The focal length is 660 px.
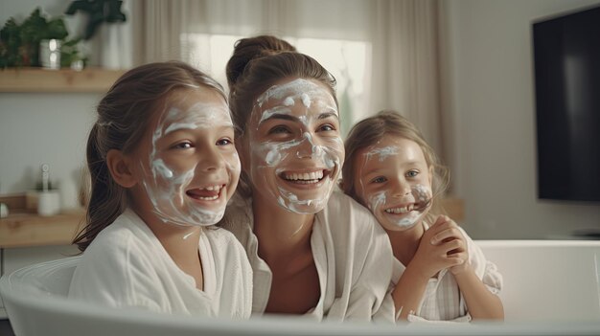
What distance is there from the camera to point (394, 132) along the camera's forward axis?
3.31 feet

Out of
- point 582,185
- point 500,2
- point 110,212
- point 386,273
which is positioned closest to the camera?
point 110,212

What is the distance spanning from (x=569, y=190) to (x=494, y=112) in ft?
2.62

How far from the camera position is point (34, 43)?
296 cm

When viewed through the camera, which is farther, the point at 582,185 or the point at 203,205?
the point at 582,185

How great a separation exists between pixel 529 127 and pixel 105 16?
238cm

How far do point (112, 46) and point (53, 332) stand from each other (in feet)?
8.99

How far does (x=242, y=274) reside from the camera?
32.8 inches

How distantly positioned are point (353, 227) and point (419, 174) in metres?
0.15

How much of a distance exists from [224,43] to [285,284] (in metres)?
3.01

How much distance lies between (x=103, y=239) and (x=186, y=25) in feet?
10.2

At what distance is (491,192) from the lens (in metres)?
4.09

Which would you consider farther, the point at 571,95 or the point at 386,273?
the point at 571,95

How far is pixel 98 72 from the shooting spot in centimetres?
299

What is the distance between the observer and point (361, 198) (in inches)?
39.6

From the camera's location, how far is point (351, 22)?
410 centimetres

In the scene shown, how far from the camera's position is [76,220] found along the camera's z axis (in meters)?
2.80

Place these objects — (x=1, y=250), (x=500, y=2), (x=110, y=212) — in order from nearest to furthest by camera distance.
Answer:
(x=110, y=212), (x=1, y=250), (x=500, y=2)

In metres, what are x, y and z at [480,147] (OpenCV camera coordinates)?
(1.14, -0.13, 4.17)

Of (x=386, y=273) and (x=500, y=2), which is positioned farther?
(x=500, y=2)

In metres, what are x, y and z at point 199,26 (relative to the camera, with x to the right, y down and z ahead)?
(-0.56, -0.80, 3.70)

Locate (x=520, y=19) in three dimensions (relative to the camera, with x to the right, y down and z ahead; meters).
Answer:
(1.28, -0.86, 3.82)

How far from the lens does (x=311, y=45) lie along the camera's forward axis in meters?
4.00
